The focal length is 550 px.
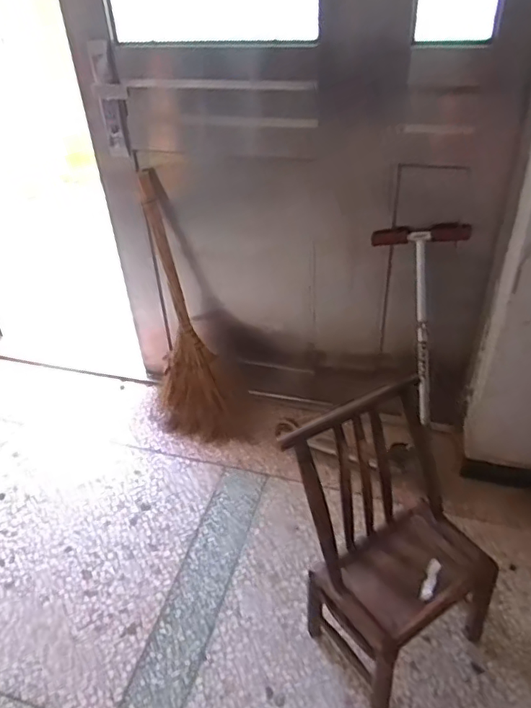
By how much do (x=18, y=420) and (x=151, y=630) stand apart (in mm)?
1004

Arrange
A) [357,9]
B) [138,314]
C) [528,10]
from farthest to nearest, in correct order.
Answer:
[138,314]
[357,9]
[528,10]

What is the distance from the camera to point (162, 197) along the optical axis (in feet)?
5.82

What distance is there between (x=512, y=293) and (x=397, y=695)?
40.18 inches

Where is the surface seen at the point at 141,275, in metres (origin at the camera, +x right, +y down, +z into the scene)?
(-0.444, -0.283, 1.960)

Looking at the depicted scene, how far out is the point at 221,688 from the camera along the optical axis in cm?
132.2

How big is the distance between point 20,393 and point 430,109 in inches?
71.83

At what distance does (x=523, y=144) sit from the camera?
128.7 centimetres

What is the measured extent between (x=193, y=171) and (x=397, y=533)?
1290mm

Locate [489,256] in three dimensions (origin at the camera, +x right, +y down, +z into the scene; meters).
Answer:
(0.647, -0.282, 1.578)

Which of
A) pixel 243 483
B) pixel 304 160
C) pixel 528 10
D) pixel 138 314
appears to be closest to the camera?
pixel 528 10

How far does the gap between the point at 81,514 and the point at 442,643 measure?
1116mm

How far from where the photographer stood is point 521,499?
1.69 m

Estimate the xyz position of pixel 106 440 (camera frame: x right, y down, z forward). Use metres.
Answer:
(-0.568, 0.308, 1.950)

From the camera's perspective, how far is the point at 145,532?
1.67 m

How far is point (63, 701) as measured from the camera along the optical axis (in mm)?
1312

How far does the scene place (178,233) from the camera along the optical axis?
6.243 ft

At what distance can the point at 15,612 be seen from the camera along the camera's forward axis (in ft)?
4.91

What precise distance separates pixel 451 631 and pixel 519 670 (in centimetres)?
17.0

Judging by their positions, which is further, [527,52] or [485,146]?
[485,146]

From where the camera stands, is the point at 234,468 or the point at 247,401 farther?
the point at 247,401

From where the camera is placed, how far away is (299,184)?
65.78 inches

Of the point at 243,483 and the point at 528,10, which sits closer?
the point at 528,10
